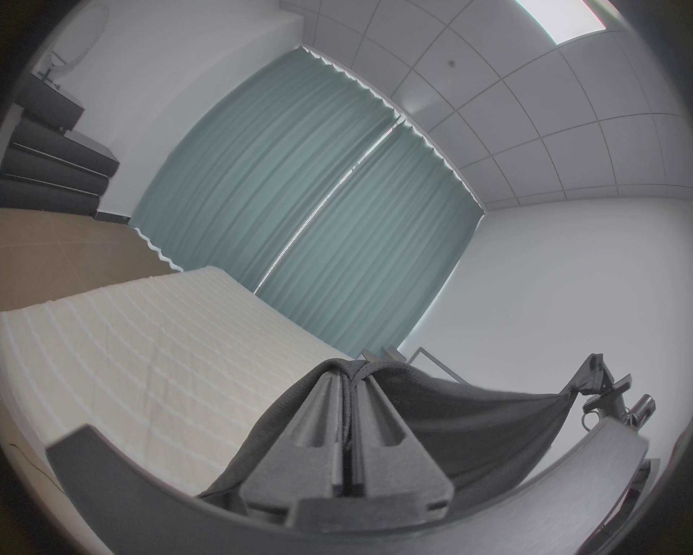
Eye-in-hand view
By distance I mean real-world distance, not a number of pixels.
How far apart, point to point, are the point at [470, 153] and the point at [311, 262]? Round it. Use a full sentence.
The real-world distance between the point at [470, 153] and the point at [311, 262] is approximately 2.2 meters.
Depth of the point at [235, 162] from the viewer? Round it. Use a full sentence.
Relative to the camera, the point at [235, 162] sits at a depth of 1.5 meters.
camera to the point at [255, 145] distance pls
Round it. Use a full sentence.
Along the camera's viewing axis, the point at [255, 145] is 1.5 meters out.
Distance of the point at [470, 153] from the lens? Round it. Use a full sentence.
The estimated depth of the point at [470, 153] from the camera is 1.7 meters.
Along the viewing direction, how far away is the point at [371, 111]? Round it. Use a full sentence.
In camera coordinates, the point at [371, 111] has a depth of 1.7 meters.
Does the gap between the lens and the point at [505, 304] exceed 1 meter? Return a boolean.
true
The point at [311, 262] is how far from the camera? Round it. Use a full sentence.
The camera sees the point at [311, 262] at a depth of 1.8 meters.
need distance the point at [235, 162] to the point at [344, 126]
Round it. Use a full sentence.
The actual distance between the point at [235, 162] and the point at [344, 126] is close to 1.2 meters.
